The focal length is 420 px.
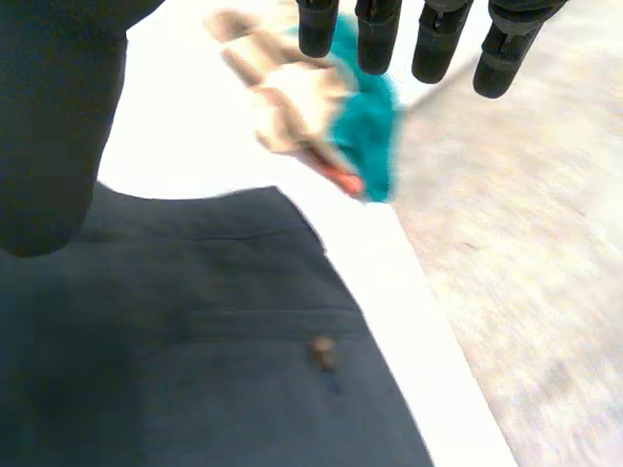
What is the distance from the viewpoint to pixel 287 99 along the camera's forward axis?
0.507 meters

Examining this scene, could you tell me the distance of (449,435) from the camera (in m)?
0.447

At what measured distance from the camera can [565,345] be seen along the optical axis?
0.595 m

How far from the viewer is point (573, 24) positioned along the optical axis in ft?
2.478

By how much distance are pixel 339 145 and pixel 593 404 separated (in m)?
0.477

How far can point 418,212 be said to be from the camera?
82.3 cm

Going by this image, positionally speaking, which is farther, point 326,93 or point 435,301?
point 435,301

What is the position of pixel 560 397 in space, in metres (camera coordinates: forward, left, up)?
(0.579, -0.341, -0.224)

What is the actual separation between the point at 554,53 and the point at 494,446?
0.677 metres

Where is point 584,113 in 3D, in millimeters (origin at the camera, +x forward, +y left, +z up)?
(689, -452, 200)

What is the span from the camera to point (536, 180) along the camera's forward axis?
0.700m

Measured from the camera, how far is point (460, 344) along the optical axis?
2.250ft

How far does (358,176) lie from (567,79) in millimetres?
437

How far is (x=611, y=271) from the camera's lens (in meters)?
0.591

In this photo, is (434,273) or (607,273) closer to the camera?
(607,273)

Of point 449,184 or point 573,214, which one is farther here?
point 449,184

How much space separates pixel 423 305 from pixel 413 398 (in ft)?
0.781

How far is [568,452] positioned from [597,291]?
0.717 ft

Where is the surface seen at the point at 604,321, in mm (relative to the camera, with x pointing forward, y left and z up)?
(577, -401, -120)

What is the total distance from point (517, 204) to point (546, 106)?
19.0cm

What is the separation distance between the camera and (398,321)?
1.711 feet
